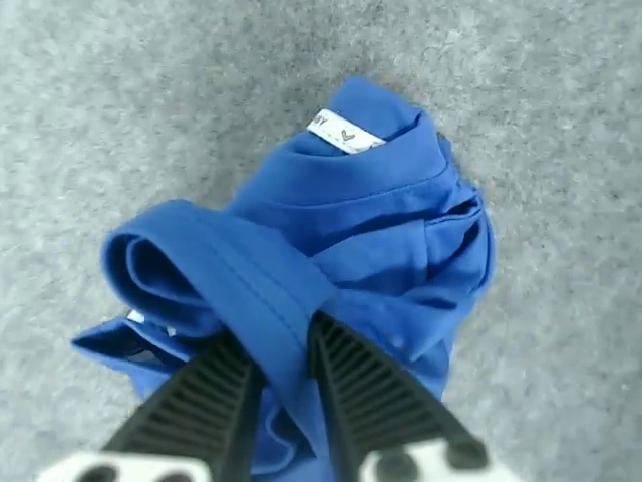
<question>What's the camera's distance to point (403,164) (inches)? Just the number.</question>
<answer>6.9</answer>
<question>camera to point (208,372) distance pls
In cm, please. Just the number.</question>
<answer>10.0</answer>
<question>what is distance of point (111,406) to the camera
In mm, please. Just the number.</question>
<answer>222</answer>
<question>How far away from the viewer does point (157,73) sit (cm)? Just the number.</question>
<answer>21.1</answer>
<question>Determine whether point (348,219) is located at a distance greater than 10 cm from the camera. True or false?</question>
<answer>True</answer>
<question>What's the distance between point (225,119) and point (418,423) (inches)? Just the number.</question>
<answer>6.6</answer>
